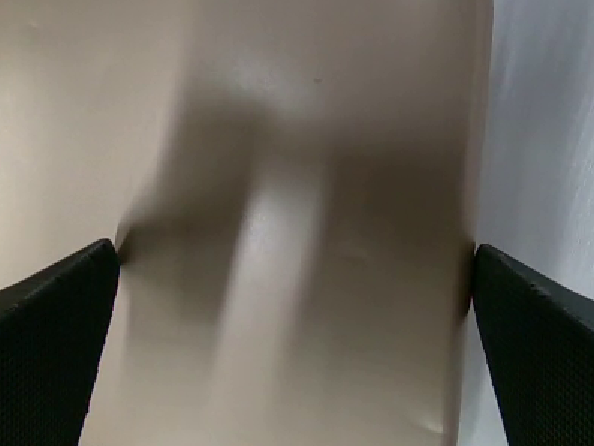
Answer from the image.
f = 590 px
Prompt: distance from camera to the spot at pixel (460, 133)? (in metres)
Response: About 0.126 metres.

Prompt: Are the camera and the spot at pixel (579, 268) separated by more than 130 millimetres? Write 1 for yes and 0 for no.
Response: 1

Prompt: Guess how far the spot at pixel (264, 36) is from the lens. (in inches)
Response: About 5.0 inches.

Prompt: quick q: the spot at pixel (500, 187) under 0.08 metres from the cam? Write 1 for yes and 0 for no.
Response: 0

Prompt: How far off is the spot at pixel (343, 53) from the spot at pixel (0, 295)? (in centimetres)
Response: About 8.4 centimetres.

